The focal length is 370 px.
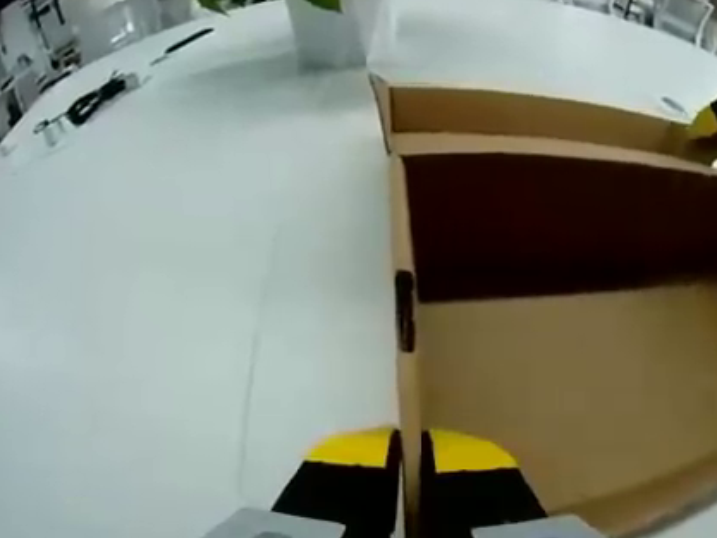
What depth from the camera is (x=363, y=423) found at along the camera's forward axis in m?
0.179

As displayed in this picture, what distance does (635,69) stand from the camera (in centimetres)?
41.4

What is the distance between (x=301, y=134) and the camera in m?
0.331

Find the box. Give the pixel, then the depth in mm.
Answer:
(616, 358), 161 mm

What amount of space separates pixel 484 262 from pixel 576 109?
19.8 centimetres

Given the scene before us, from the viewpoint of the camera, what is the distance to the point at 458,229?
0.177 metres

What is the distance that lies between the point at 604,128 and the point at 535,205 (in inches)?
7.88

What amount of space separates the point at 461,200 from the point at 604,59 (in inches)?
21.55

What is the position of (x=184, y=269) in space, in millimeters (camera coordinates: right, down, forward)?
(-131, 1, 252)

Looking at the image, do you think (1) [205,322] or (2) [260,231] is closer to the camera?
(1) [205,322]

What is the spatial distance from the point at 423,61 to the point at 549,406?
42.8 centimetres

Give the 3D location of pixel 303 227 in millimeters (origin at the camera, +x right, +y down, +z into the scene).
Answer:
(-40, -29, 261)

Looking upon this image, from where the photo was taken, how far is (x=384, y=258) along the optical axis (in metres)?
0.238

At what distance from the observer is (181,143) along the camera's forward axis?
1.168 feet

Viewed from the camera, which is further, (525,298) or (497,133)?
(497,133)

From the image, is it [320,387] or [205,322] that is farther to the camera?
[205,322]

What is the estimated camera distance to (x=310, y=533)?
0.190 ft

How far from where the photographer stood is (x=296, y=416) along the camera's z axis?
0.185 m
